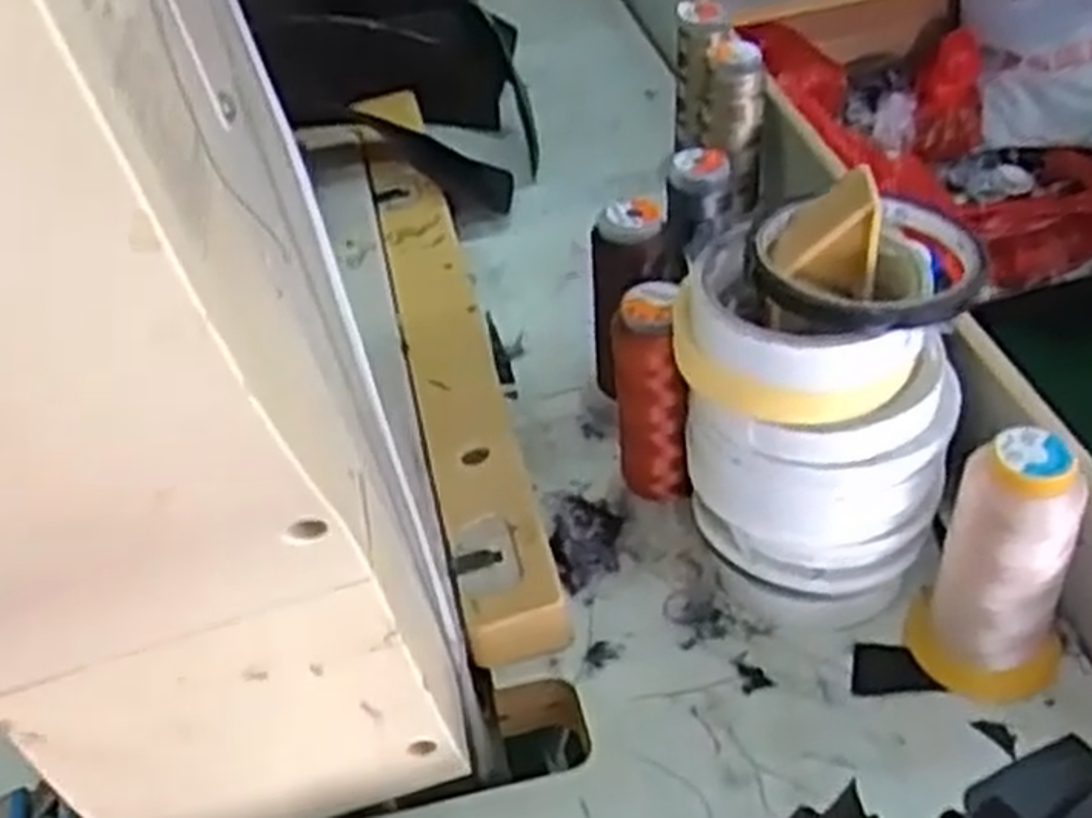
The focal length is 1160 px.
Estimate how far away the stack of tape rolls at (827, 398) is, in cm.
49.3
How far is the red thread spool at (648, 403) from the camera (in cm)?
54.7
